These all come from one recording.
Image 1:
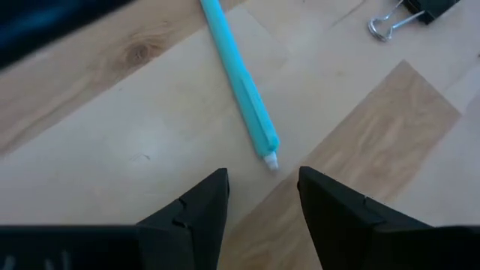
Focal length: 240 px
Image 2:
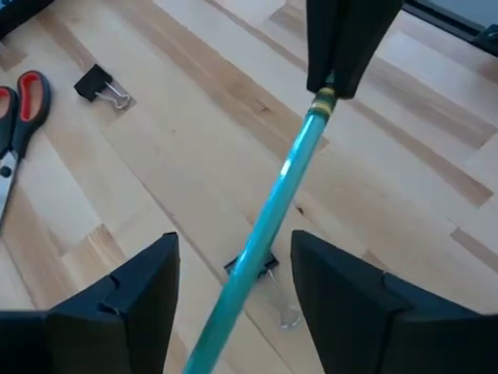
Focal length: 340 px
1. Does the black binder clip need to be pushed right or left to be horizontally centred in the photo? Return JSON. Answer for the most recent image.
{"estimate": "right"}
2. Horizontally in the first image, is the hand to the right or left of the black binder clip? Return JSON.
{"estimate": "left"}
